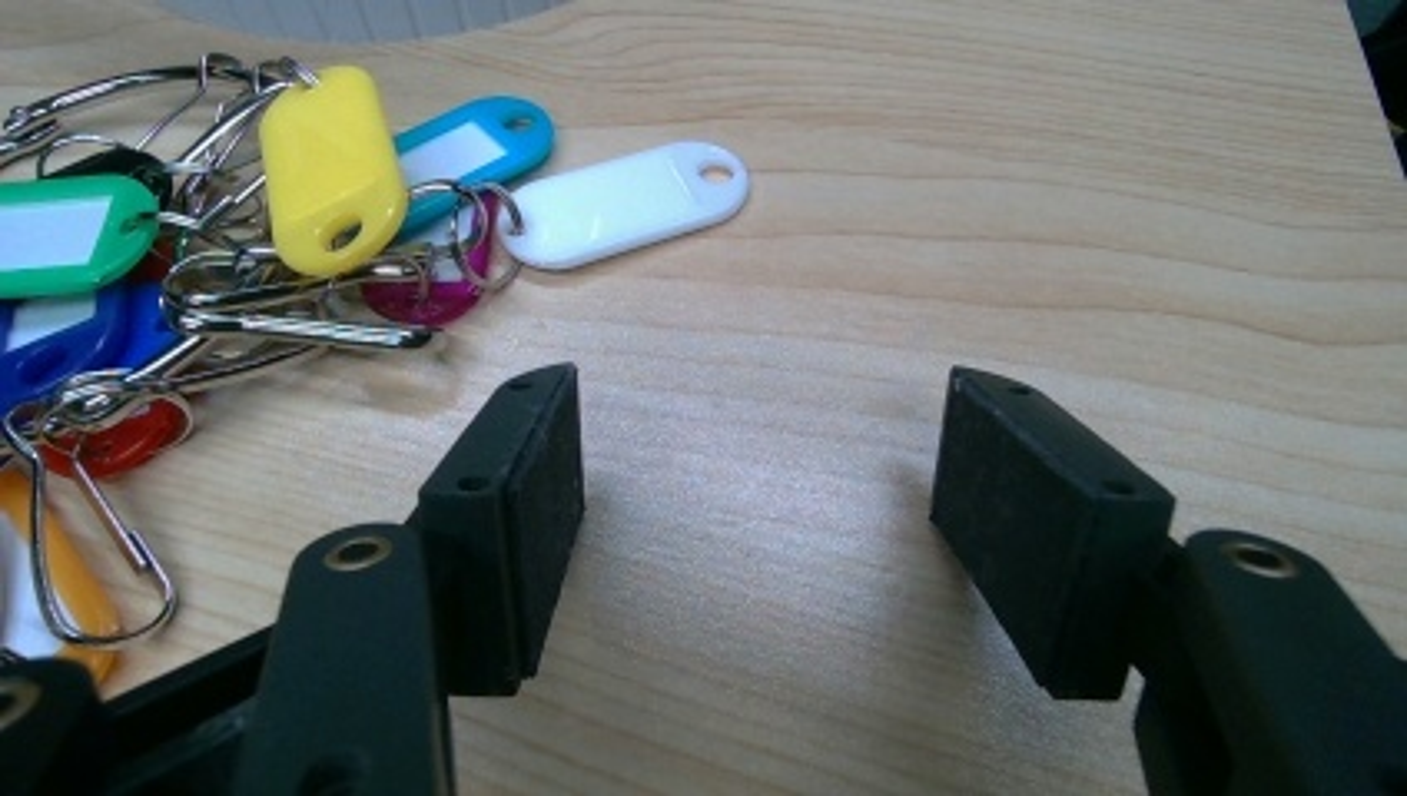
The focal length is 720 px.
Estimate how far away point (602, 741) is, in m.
0.09
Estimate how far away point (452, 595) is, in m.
0.07
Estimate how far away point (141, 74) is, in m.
0.15
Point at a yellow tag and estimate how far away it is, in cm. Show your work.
Location: (340, 200)
Opposite edges: (266, 190), (393, 153)
Apparent span = sqrt((393 - 266)^2 + (190 - 153)^2) = 132 px
Physical span ≈ 2.1 cm
Distance = focal length * physical span / apparent span = 720 * 2.1 / 132 = 11.5 cm
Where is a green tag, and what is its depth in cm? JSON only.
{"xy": [74, 220], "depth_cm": 11.3}
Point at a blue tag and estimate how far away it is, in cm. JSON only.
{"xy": [486, 140], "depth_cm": 13.7}
